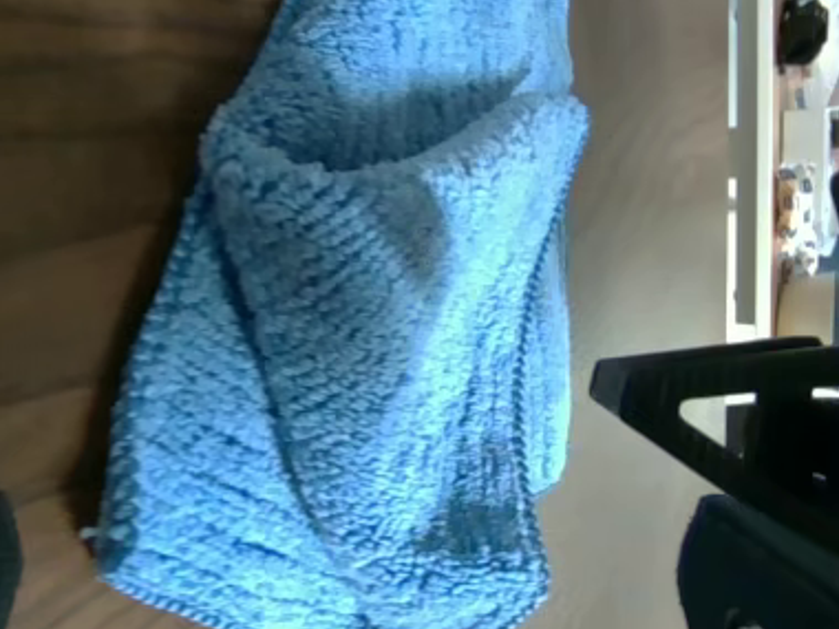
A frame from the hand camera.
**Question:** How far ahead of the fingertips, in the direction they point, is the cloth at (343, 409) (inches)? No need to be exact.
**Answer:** 1

